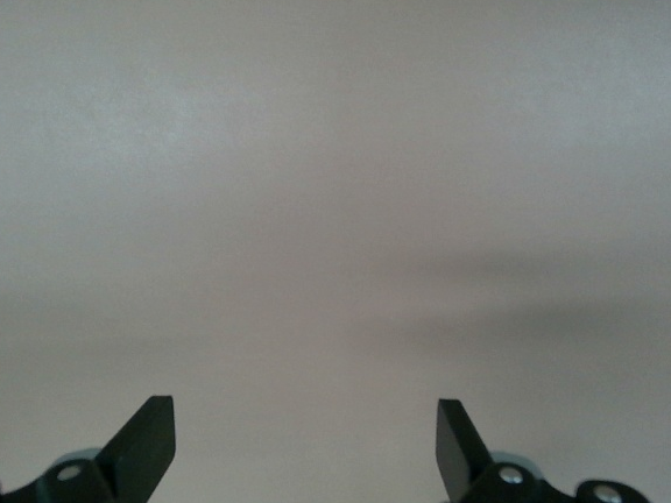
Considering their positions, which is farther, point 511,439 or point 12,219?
point 511,439

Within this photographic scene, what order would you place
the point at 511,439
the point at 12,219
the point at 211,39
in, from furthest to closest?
the point at 511,439 > the point at 12,219 > the point at 211,39

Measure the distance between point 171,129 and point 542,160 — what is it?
0.40m

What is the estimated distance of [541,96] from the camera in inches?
18.53

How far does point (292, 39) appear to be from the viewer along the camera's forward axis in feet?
1.52

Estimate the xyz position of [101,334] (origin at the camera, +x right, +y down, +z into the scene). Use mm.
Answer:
(-271, 97, 523)

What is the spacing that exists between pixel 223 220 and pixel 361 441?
0.31 meters

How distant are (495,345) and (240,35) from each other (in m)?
0.44

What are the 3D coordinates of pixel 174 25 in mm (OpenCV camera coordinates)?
(-167, -235, 462)

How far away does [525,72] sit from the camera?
467mm

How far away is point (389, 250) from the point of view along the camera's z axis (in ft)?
1.65

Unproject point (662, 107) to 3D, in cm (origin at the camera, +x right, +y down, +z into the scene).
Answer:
(34.9, -15.4, 47.1)

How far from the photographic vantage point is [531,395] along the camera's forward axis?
530 millimetres

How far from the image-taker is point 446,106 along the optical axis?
47.4cm

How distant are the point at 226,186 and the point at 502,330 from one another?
351mm

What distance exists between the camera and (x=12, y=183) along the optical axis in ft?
1.62

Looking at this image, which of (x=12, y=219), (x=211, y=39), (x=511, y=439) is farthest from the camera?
(x=511, y=439)

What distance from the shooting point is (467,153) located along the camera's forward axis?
1.581 ft

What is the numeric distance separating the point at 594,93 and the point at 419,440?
0.44 metres

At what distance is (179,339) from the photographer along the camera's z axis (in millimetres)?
523

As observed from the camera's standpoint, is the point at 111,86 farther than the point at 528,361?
No

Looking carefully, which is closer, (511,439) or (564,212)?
(564,212)

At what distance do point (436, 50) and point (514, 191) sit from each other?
0.17 meters
